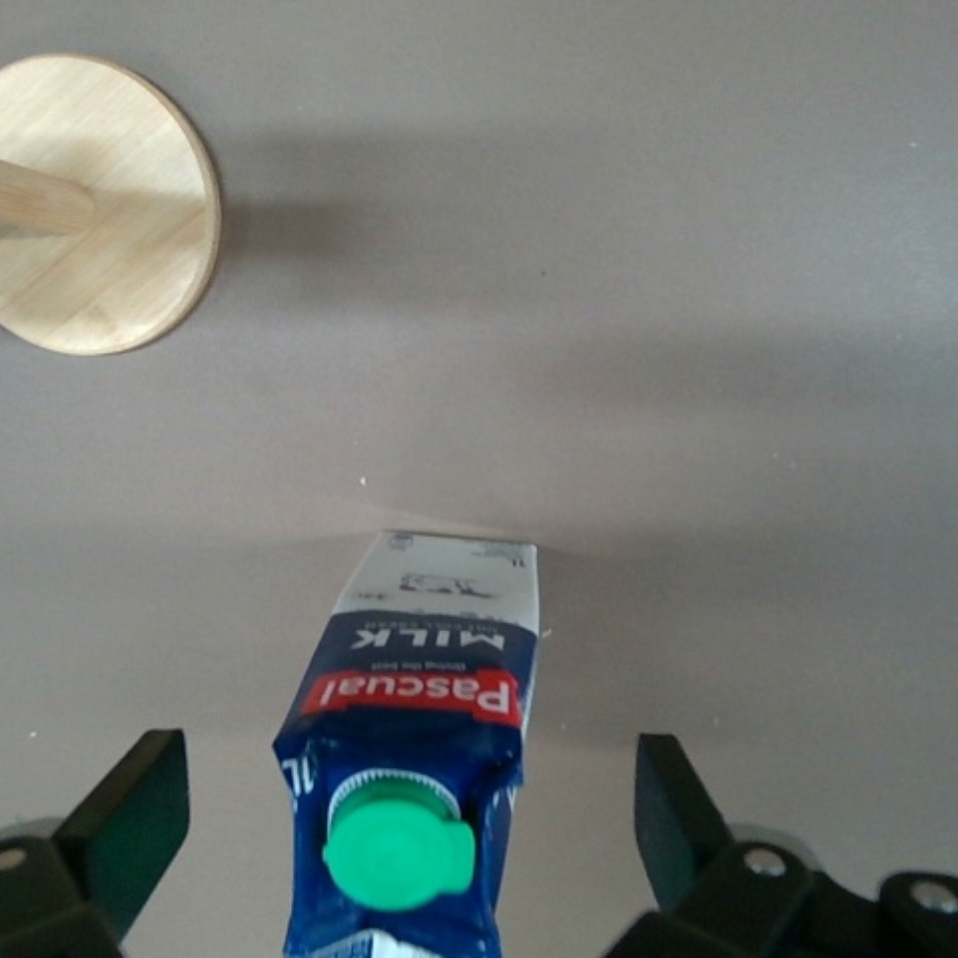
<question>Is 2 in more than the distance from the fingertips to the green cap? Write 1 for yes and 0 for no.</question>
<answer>1</answer>
